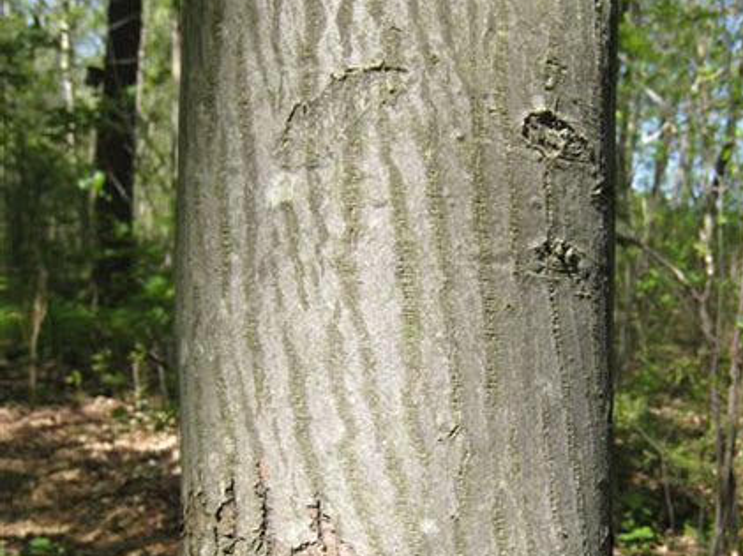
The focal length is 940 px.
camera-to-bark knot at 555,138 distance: 45.8 centimetres
